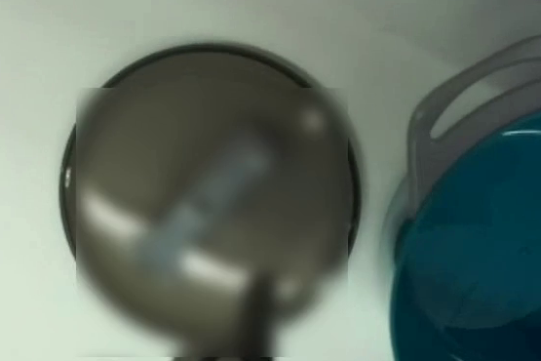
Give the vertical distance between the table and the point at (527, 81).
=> It's 7.8 cm up.
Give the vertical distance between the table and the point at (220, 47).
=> Its height is 0.0 cm.
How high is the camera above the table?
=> It's 26.7 cm up.
